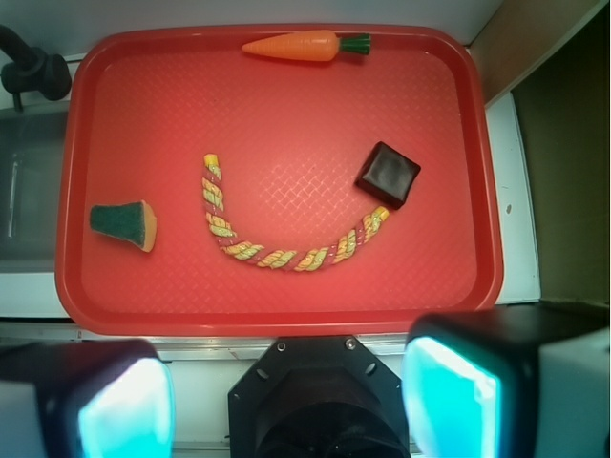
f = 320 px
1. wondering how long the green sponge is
0.057 meters.
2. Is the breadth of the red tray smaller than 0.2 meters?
No.
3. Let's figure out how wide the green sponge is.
0.034 meters.
